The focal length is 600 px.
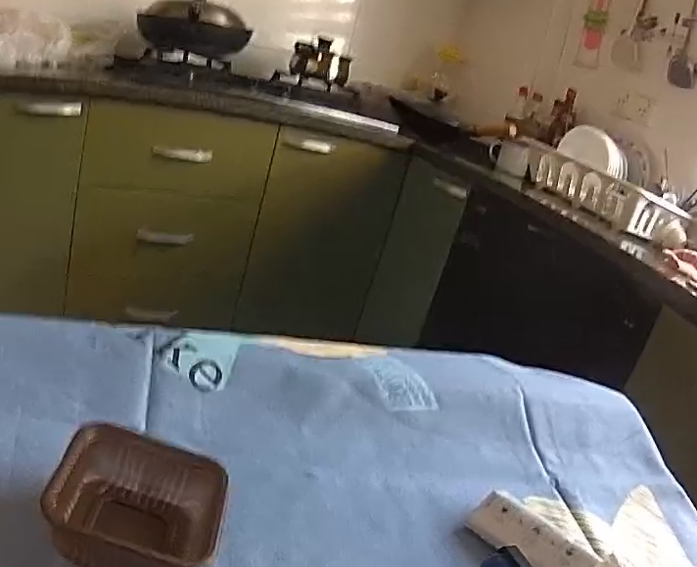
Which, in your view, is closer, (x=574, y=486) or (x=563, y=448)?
(x=574, y=486)

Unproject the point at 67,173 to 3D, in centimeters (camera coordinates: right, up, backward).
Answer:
(-63.9, 27.7, -129.1)

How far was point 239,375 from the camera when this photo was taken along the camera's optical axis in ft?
1.141

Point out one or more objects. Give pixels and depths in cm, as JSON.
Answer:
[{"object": "brown plastic tray", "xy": [137, 506], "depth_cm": 24.5}]

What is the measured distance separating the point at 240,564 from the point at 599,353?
3.312ft

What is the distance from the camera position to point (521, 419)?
0.420 meters

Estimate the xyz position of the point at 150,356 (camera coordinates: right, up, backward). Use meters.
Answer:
(-0.114, -0.041, -0.332)

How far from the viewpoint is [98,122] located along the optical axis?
4.207ft

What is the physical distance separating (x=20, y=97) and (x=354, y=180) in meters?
0.879

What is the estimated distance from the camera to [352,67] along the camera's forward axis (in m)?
2.052

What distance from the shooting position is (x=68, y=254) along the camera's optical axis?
4.473ft

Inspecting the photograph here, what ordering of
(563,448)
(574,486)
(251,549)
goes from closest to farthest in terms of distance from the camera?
(251,549)
(574,486)
(563,448)

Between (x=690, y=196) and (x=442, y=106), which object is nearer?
(x=690, y=196)

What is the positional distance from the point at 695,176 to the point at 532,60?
699 mm

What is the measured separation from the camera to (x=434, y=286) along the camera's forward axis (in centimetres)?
155.9

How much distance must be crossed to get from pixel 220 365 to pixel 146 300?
1242 millimetres

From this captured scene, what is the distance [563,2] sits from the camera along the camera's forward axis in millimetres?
1796

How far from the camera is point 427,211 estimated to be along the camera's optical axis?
1.603m
